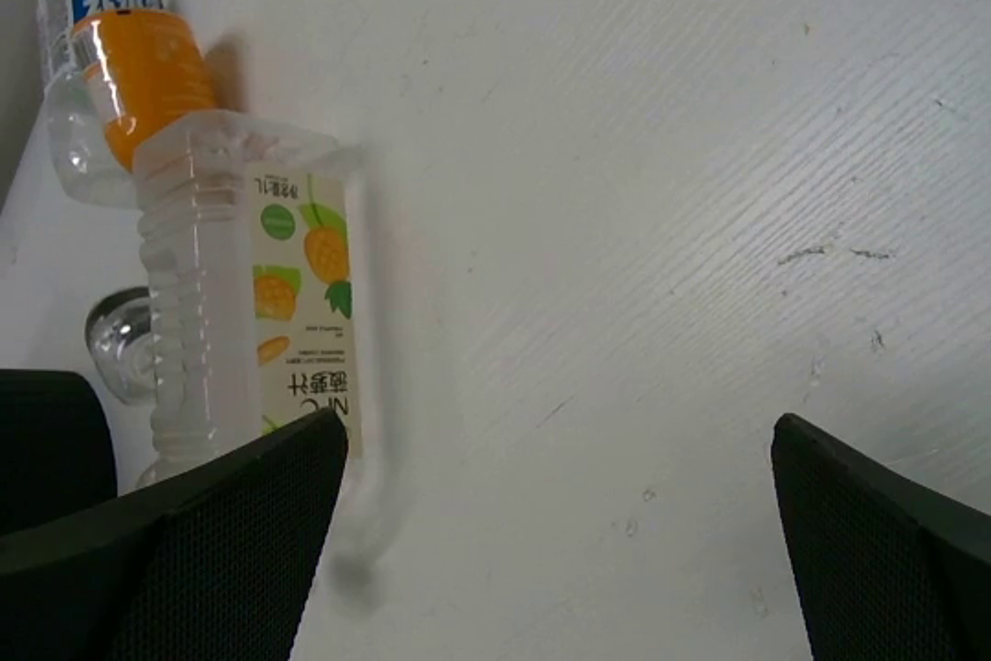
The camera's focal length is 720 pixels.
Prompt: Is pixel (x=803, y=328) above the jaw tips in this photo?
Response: yes

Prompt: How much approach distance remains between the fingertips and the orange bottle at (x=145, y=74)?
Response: 28.6 cm

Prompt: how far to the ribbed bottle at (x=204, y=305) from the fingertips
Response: 22.7 cm

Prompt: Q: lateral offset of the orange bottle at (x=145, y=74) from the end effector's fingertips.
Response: 24.2 cm to the left

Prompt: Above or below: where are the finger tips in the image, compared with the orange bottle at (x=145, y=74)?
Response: below

